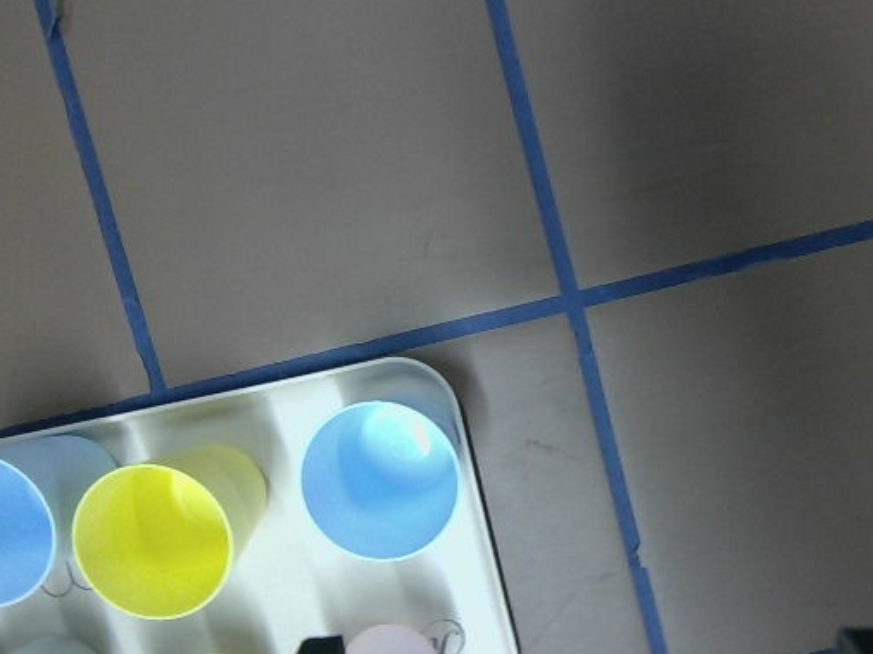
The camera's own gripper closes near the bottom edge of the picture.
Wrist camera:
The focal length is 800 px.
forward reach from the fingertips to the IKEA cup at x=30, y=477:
21 centimeters
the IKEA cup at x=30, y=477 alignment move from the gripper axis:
Left 25 centimeters, then down 2 centimeters
